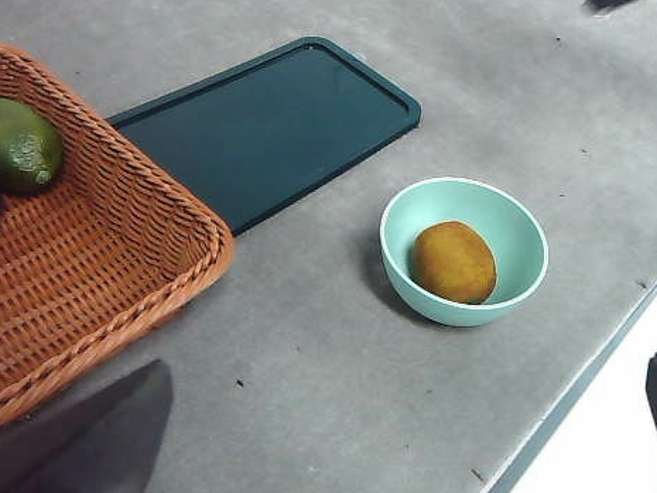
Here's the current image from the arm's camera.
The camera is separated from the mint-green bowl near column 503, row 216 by 49.1 cm.
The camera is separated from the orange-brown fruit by 44.7 cm.
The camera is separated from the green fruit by 43.4 cm.
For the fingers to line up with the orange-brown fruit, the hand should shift 2.9 cm right.
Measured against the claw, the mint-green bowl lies right.
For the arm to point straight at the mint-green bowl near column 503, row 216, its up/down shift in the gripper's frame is 9.9 cm down.
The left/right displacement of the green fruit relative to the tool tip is 27.1 cm left.
